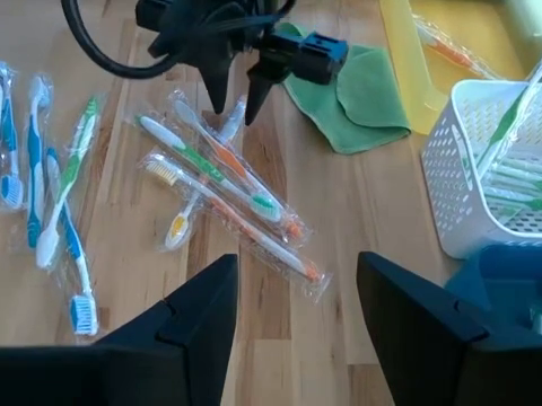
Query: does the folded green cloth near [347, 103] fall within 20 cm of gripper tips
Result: No
